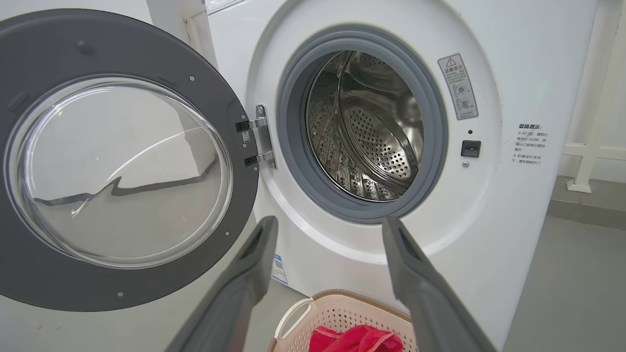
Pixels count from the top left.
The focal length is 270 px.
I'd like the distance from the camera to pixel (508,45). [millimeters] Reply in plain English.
I'd say 270 mm.
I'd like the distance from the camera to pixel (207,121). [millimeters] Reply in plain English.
I'd say 475 mm.
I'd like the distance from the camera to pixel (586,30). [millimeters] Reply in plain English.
I'd say 230 mm.
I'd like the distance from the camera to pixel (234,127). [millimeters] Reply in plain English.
I'd say 515 mm.
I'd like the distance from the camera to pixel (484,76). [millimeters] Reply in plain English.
I'd say 301 mm.
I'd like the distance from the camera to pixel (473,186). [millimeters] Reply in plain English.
I'd say 357 mm.
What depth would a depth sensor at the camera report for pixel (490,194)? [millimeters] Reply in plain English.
Depth: 334 mm.
